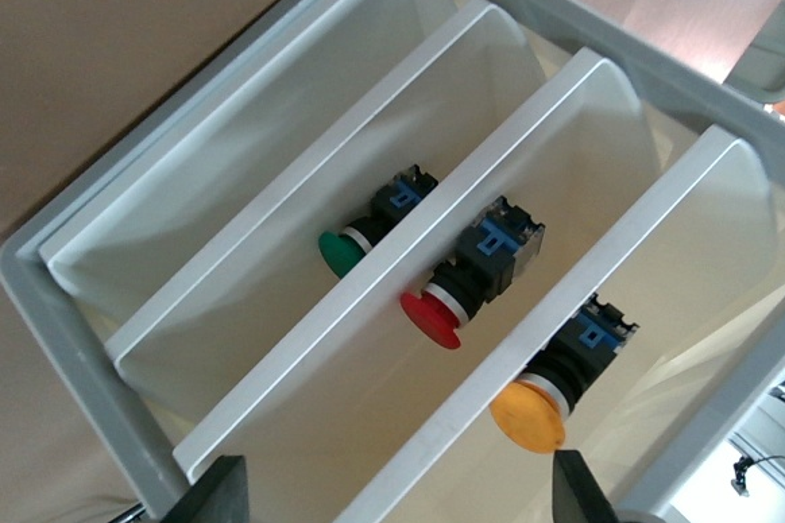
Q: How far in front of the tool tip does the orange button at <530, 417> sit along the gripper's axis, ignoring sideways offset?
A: 7.8 cm
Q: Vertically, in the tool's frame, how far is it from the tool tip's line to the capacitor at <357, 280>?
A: No capacitor visible
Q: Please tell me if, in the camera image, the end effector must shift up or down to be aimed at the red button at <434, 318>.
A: Up
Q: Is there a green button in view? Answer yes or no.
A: Yes
